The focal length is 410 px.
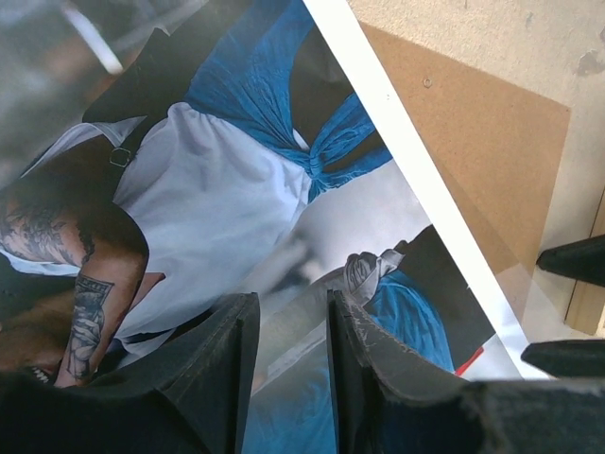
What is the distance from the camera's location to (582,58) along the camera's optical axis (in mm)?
227

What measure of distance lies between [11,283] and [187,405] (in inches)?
2.98

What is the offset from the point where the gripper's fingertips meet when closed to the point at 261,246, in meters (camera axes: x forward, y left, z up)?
(0.002, 0.011, 0.019)

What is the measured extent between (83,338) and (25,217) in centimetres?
3.9

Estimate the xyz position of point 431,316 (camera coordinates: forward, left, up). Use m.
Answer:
(0.200, -0.064, -0.045)

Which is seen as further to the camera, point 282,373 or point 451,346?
point 451,346

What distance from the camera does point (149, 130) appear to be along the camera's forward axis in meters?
0.124

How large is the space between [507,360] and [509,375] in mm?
11

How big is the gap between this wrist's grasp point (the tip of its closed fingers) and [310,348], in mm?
34

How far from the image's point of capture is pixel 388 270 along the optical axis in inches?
7.15

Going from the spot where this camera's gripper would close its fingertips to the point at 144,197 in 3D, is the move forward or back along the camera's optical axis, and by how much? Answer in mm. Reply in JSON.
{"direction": "back", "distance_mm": 22}

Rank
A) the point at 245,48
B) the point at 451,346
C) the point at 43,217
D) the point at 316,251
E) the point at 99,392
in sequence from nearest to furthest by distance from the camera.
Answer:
the point at 99,392 < the point at 43,217 < the point at 245,48 < the point at 316,251 < the point at 451,346

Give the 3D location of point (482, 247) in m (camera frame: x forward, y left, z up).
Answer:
(0.209, -0.094, -0.011)

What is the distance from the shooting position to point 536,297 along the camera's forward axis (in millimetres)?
243

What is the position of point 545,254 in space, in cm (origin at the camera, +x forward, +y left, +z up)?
(23.4, -14.4, -1.7)

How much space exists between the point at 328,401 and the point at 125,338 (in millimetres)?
94

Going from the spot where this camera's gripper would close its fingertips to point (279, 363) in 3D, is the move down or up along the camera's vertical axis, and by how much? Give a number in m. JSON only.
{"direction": "down", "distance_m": 0.029}

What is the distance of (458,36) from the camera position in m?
0.181

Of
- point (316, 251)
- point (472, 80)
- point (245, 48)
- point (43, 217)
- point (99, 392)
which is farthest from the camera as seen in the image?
point (472, 80)

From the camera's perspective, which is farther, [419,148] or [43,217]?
[419,148]

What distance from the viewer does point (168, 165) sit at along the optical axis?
129 mm

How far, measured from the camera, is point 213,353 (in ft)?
0.293

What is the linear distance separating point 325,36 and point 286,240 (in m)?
0.076

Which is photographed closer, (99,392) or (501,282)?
(99,392)

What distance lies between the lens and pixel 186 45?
126 mm

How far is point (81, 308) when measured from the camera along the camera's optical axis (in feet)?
0.400

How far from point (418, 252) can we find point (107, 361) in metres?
0.133
